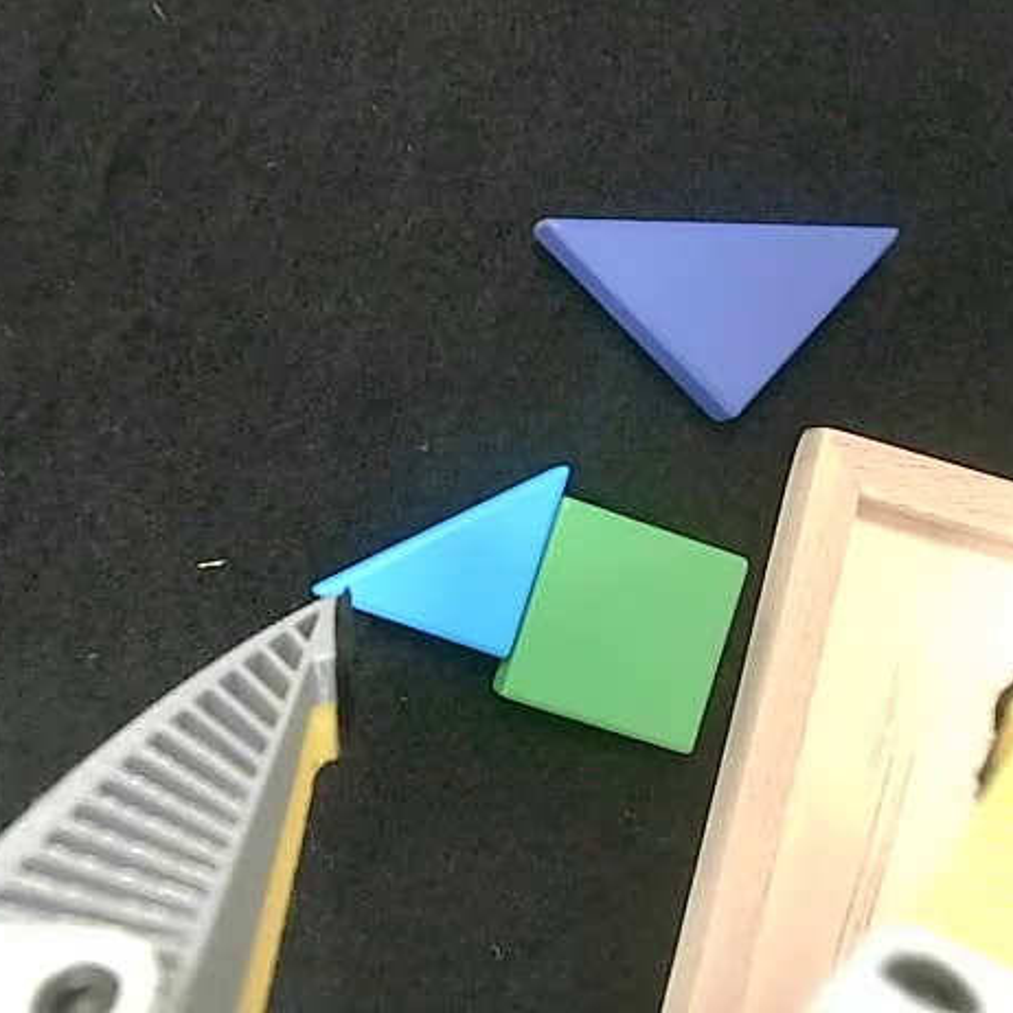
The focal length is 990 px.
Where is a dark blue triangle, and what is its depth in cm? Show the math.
Location: (722, 303)
Opposite edges: (710, 417), (716, 222)
Size in the image = sqrt((716 - 710)^2 + (417 - 222)^2) = 195 px
Actual size ≈ 3.3 cm
Depth = focal length * actual size / size in the image = 990 * 3.3 / 195 = 16.8 cm
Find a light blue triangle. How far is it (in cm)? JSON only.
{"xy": [461, 573], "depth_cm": 16.1}
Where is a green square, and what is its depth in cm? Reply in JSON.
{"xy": [623, 621], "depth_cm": 16.5}
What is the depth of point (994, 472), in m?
0.185
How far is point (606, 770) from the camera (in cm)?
17.3
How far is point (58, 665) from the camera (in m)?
0.161
